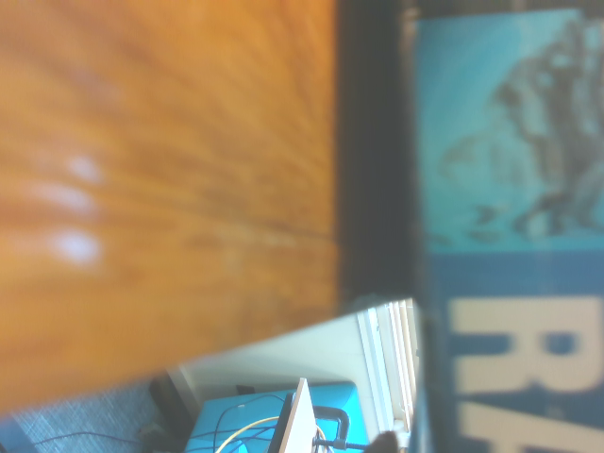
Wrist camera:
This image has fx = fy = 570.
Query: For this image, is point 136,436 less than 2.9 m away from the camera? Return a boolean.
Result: True
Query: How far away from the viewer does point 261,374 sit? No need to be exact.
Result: 1.8 m.
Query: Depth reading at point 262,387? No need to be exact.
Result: 1.8 m.
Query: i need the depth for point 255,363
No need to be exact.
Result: 1.8 m.
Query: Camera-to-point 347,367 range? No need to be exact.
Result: 1.7 m.
